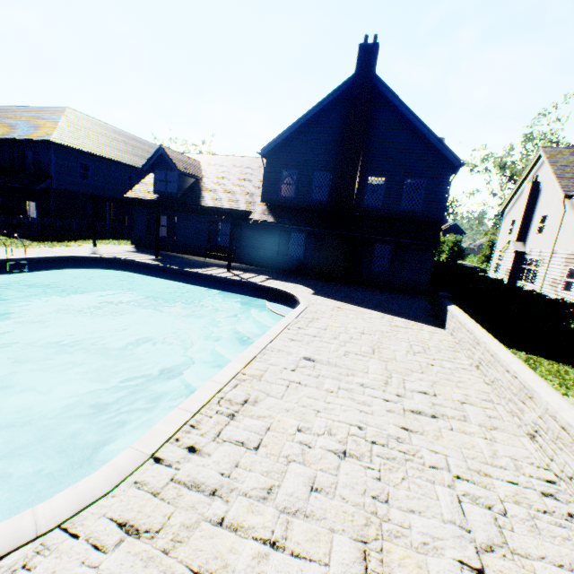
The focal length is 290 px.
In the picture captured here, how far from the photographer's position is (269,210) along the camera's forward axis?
56.9 ft

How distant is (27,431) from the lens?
651cm

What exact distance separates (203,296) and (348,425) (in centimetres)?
1145

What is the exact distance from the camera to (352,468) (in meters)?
3.45

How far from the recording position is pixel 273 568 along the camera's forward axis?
2.34 meters

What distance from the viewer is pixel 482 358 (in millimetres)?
6512

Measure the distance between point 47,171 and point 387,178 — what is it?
84.2 feet

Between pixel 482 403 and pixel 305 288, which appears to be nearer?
pixel 482 403

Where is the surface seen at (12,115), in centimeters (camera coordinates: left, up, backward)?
(2622, 1638, -2738)

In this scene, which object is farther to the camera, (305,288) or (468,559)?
(305,288)

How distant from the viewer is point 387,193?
51.4 feet

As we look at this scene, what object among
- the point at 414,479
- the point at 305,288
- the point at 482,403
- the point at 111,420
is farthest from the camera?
the point at 305,288

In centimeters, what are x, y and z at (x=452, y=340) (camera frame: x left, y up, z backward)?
(-506, -163, -877)

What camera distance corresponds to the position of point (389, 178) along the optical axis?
51.0ft

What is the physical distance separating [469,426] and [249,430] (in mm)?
3491

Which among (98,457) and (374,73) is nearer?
(98,457)

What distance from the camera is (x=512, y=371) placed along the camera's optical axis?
201 inches

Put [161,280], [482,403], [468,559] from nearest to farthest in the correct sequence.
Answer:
[468,559]
[482,403]
[161,280]

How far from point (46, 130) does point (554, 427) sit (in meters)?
33.8

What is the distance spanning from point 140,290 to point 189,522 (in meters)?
14.8

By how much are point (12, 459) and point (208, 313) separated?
9036 millimetres

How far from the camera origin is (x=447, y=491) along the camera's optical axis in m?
3.29

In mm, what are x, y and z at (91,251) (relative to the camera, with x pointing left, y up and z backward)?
(11268, 2046, -16578)
